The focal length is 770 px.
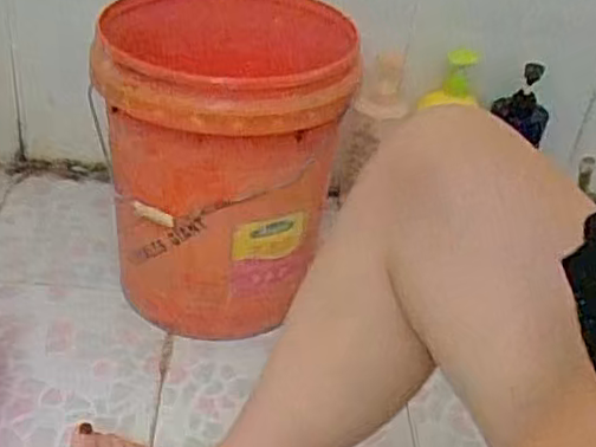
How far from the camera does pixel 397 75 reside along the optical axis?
1.12m

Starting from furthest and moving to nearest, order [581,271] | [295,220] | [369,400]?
[295,220], [369,400], [581,271]

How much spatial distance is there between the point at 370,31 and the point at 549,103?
1.041ft

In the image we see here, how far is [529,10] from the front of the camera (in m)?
1.16

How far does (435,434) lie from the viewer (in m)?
0.87

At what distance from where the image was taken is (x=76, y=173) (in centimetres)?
123.2

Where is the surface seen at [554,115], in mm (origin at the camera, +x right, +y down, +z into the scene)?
(379, -161, 1183)

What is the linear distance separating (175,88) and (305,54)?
0.35m

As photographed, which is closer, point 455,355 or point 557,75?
point 455,355

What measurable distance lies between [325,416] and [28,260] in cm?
62.8

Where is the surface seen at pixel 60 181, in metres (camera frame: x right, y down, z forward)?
(-0.383, -0.068, 1.210)

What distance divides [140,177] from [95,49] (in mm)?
145

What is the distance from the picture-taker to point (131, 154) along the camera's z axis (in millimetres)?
812

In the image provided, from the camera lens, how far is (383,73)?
1.10m

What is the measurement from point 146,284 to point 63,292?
0.504ft

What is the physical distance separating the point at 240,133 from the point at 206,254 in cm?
18.1

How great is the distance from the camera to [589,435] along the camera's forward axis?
0.34m

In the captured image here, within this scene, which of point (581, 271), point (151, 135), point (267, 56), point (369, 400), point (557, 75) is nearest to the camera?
point (581, 271)

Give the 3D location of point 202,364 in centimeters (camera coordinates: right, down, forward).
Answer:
(-11.8, 17.3, 92.8)

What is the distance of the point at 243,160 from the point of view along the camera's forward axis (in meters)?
0.80

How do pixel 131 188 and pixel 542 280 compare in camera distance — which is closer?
pixel 542 280

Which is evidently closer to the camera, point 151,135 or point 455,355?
point 455,355

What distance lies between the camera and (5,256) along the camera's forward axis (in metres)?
1.04
